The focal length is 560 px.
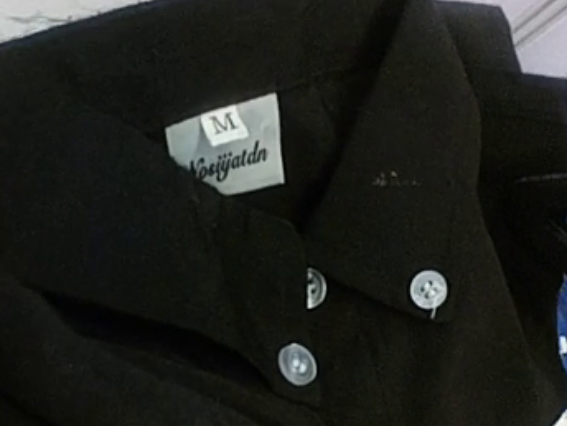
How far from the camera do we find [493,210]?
0.637ft

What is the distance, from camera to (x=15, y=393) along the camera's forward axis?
9.3cm

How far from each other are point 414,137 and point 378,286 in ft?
0.142

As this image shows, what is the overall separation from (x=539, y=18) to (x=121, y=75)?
30.32 inches

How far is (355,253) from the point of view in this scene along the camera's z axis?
15.0 cm

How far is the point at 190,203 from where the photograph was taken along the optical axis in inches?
5.03

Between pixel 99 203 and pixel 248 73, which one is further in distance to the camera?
pixel 248 73

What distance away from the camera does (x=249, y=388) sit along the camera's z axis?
12.1cm

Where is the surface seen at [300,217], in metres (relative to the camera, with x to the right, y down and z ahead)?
(0.005, 0.001, 0.152)

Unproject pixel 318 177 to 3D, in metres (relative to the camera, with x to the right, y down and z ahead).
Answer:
(0.010, -0.010, 0.154)

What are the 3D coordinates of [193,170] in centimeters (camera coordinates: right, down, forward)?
(-2.2, -1.1, 13.7)

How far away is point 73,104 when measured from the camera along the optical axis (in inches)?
4.73

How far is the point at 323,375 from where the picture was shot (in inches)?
5.44

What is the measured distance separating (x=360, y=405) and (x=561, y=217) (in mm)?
103

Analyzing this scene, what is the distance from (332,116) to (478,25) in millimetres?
76

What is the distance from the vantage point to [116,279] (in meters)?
0.114

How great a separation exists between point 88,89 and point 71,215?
1.24 inches

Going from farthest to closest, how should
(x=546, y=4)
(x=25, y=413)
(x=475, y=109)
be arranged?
(x=546, y=4), (x=475, y=109), (x=25, y=413)

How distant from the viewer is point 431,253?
157mm

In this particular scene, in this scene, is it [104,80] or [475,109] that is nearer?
[104,80]

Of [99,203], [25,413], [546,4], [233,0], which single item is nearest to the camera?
[25,413]

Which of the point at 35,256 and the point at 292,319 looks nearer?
the point at 35,256
